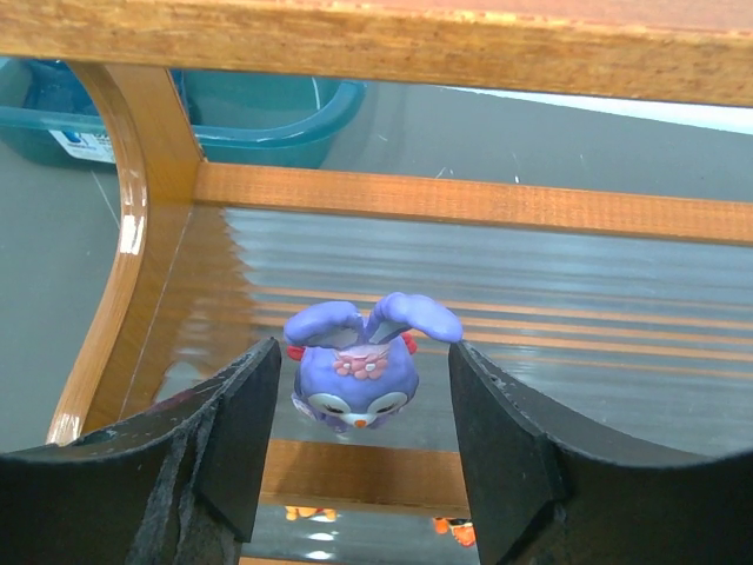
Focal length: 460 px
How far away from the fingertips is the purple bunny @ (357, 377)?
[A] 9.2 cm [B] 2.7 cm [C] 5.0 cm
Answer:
B
